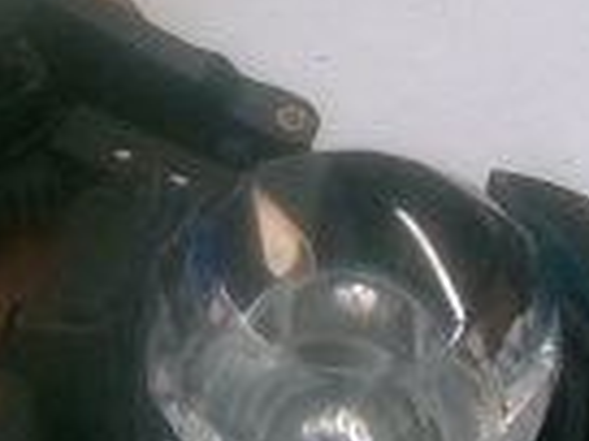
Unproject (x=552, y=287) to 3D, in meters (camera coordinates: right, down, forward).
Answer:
(0.022, 0.006, 0.082)

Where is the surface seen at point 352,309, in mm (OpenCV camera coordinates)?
(5, 7, 80)

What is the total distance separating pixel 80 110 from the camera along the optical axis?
0.152 metres

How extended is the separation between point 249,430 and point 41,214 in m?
0.096

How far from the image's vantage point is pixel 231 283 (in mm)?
80

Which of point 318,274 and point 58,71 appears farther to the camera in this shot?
point 58,71

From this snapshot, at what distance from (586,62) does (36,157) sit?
1.006 feet

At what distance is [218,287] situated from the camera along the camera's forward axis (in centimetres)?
8.0

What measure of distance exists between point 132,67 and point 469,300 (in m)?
0.093

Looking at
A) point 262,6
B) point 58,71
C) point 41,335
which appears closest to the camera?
point 41,335

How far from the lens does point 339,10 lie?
1.431 feet

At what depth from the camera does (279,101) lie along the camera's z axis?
161mm

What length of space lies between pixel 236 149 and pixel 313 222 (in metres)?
0.078

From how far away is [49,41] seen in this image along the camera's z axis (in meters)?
0.157

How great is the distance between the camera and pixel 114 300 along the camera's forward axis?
2.97 inches

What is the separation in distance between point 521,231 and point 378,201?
13 millimetres

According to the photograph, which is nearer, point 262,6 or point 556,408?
point 556,408

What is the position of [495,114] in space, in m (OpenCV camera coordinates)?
(0.079, -0.042, 0.377)

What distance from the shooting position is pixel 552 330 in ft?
0.263

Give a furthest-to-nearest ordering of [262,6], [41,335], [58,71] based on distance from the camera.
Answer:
[262,6], [58,71], [41,335]

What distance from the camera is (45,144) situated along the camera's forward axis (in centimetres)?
15.2

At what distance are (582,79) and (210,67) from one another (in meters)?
0.273
